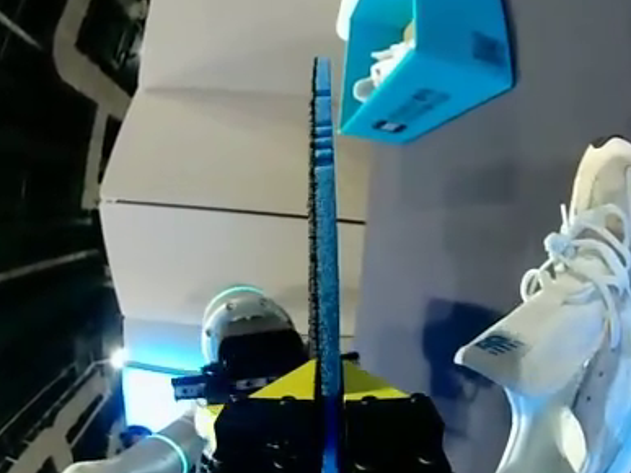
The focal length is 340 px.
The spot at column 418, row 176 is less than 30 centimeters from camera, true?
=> Nope.
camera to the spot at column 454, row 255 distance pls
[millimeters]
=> About 476 millimeters.
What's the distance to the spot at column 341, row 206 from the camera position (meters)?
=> About 1.698 meters.
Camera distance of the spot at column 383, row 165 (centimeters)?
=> About 80.9 centimeters.
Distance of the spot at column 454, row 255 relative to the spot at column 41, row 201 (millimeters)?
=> About 4675 millimeters.
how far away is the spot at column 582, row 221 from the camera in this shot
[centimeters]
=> About 17.1 centimeters.
